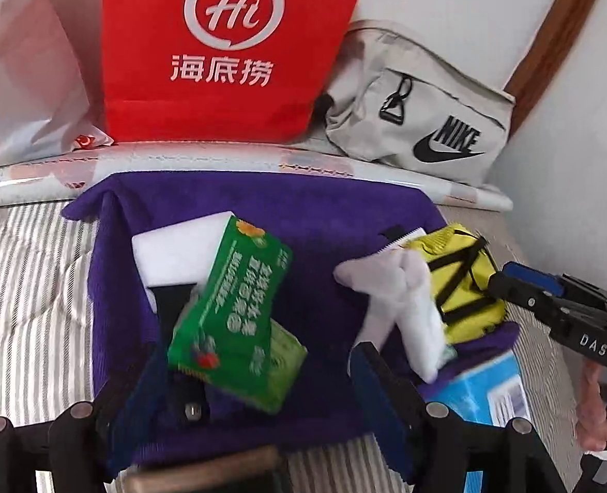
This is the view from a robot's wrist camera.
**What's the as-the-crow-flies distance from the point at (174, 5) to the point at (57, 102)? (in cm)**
~13.4 centimeters

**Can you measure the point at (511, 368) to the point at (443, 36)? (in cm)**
About 49.1 centimeters, straight-line.

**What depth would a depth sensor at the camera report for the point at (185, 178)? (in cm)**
Roughly 23.9 centimeters from the viewpoint.

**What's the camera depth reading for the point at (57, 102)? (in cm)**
Maybe 19.7 centimeters.

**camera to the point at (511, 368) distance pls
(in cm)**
Around 22.3 centimeters.

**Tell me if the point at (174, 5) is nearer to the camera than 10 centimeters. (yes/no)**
No

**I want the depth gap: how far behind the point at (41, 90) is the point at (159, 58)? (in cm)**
The point at (159, 58) is 5.5 centimeters farther back.

